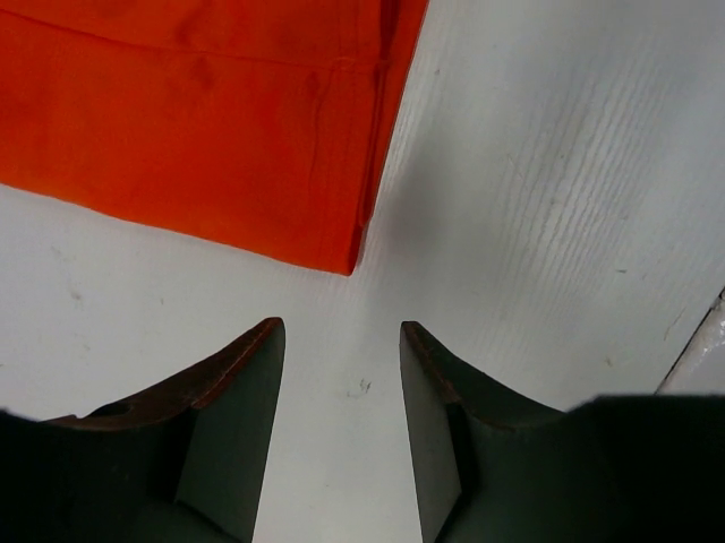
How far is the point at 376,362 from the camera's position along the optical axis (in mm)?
245

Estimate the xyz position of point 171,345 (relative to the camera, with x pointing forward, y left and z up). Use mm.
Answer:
(274, 116, -42)

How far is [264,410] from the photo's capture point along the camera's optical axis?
0.125 metres

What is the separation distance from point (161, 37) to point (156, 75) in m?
0.016

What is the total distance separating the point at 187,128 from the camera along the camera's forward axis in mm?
210

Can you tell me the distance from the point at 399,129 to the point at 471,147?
3.3 centimetres

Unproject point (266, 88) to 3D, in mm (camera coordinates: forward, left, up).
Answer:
(196, 40, 84)

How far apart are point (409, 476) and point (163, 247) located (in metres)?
0.199

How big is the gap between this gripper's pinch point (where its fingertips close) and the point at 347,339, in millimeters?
97

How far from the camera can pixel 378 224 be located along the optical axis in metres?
0.219

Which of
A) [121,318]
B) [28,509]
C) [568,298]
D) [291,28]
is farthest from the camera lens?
[121,318]

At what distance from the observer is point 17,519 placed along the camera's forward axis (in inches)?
1.54

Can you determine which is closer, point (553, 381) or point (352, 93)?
point (352, 93)

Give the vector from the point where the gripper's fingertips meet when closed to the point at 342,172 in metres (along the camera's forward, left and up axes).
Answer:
(0.050, 0.001, 0.065)

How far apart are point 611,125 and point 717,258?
75mm

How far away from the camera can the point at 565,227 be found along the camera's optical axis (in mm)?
199

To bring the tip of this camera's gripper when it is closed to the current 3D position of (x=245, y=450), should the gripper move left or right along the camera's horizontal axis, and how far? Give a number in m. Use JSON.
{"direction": "left", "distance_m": 0.021}

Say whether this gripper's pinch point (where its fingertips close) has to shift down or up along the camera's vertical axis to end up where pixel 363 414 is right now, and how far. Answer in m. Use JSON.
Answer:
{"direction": "down", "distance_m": 0.063}

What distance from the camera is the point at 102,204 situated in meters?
0.233

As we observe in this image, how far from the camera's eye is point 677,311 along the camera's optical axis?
7.89 inches

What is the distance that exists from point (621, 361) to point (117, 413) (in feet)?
0.725

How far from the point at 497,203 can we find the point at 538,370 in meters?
0.090

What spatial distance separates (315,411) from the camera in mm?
267

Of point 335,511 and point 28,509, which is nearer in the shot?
point 28,509

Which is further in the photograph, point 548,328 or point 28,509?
point 548,328

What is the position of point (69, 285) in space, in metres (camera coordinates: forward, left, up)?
(0.276, 0.182, -0.005)

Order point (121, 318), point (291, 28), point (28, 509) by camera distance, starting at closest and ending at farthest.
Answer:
point (28, 509) → point (291, 28) → point (121, 318)
